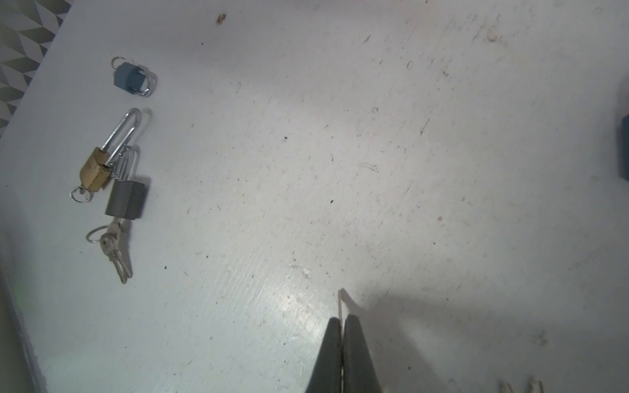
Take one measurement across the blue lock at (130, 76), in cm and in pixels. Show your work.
True size: about 2.5 cm
Edge pixels: (124, 89), (137, 65)
Apparent size = sqrt((137 - 124)^2 + (89 - 65)^2) = 27 px
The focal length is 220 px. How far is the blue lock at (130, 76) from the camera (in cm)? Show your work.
Distance from the camera = focal length * true size / apparent size = 220 * 2.5 / 27 = 20.4 cm
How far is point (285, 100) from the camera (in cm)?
15.1
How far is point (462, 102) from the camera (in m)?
0.112
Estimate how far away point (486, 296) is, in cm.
9.4
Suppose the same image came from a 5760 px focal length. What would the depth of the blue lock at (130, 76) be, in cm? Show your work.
Distance from the camera = focal length * true size / apparent size = 5760 * 2.5 / 27 = 533.3 cm
